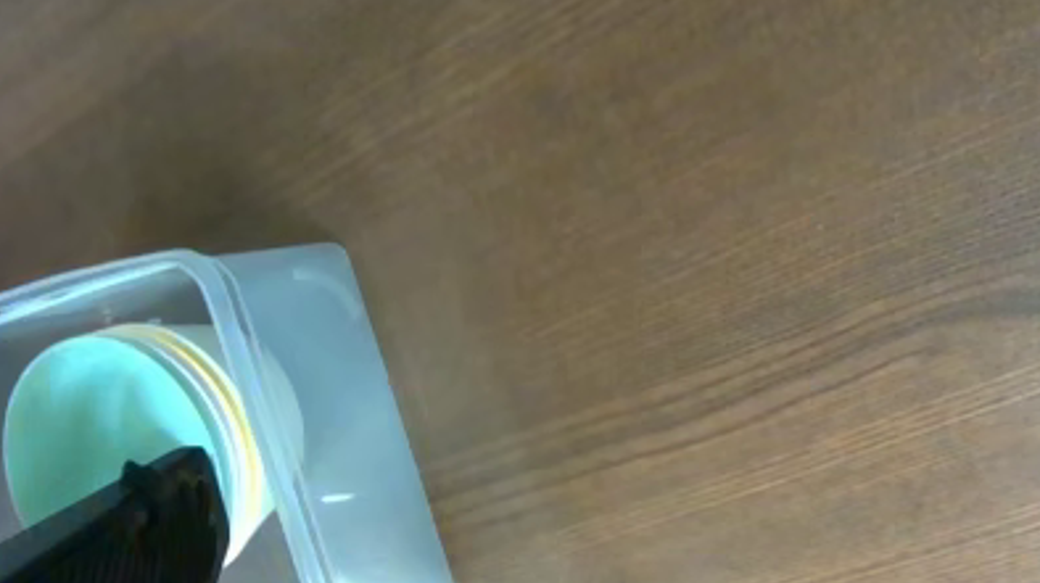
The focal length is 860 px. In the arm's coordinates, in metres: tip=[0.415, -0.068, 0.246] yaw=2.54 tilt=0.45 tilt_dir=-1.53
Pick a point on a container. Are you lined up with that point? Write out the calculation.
Container: at (339, 581)
Going straight down, the gripper lands at: (817, 228)
Gap right in the picture ≈ -0.164 m
Gap up in the picture ≈ -0.130 m
Picture right, in the arm's axes = (cos(yaw), sin(yaw)) = (cos(2.54), sin(2.54)) = (-0.824, 0.566)
Picture up, in the arm's axes = (-sin(yaw), cos(yaw)) = (-0.566, -0.824)
Move = gap right × picture right + gap up × picture up = -0.164 × (-0.824, 0.566) + (-0.130) × (-0.566, -0.824) = (0.209, 0.014) m
Target = tip + move = (0.415, -0.068) + (0.209, 0.014) = (0.624, -0.054) m
Distance to move = √(0.209² + 0.014²) = 0.209 m
Lined up (within 0.02 m)? 0.209 ≥ 0.02, so no
